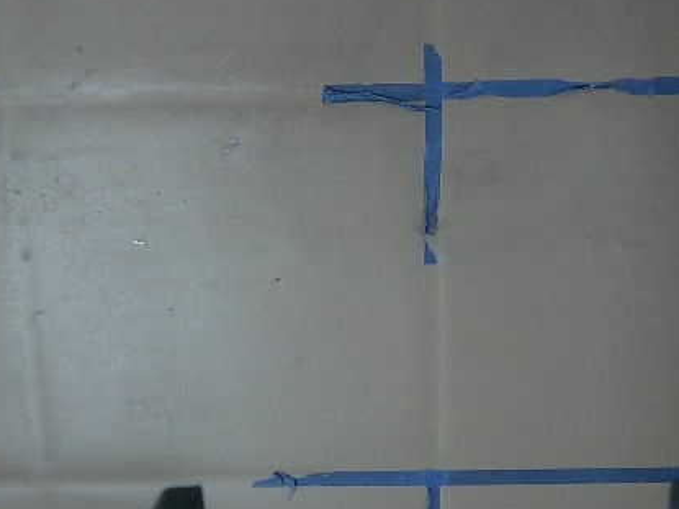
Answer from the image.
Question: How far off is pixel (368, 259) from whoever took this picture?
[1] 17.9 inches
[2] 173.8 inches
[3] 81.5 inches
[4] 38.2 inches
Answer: [1]

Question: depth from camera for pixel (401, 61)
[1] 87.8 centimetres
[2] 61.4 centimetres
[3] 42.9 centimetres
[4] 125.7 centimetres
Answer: [3]

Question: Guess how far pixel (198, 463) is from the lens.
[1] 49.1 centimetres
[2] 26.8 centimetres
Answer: [1]

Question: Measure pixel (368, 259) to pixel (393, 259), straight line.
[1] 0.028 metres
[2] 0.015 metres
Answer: [2]

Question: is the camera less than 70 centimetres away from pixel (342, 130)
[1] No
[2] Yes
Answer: [2]

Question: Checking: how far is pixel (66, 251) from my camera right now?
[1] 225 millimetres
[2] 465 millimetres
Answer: [2]

